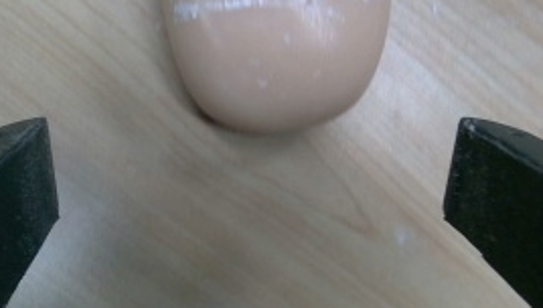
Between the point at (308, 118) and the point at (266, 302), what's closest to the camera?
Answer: the point at (308, 118)
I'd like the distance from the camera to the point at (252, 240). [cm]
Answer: 13.5 cm
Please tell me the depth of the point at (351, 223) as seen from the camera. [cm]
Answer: 14.0 cm
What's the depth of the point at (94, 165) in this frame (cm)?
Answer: 12.1 cm
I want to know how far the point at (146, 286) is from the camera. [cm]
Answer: 13.1 cm
